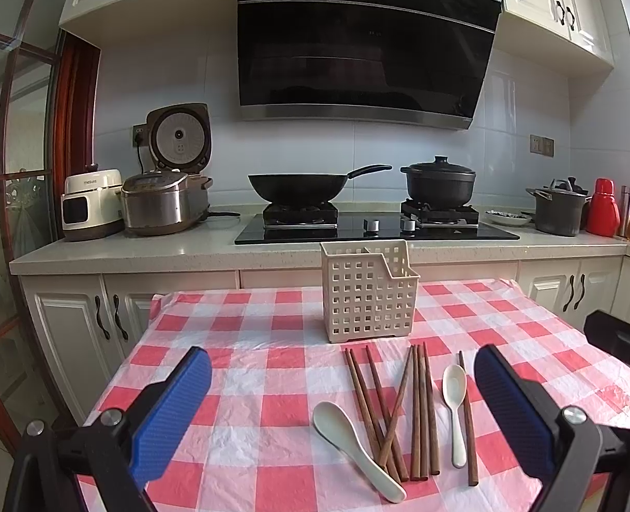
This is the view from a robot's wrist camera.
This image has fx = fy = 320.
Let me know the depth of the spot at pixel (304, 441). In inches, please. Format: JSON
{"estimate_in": 12.0}
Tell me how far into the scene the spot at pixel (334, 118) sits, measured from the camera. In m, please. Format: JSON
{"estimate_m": 1.160}
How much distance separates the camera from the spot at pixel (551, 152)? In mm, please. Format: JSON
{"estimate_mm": 1264}
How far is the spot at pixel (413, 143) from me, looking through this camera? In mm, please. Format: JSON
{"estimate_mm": 1233}
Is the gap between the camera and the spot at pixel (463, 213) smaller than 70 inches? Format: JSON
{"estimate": true}
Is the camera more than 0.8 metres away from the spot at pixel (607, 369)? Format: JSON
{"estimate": false}
